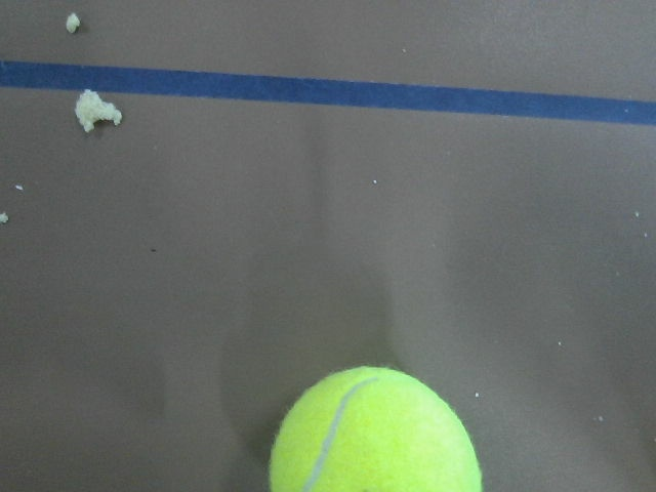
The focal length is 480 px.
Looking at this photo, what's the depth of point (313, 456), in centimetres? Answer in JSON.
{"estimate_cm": 13.6}
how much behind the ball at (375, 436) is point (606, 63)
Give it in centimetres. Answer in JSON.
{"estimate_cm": 6.0}
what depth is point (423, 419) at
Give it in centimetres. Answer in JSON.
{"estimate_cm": 13.9}
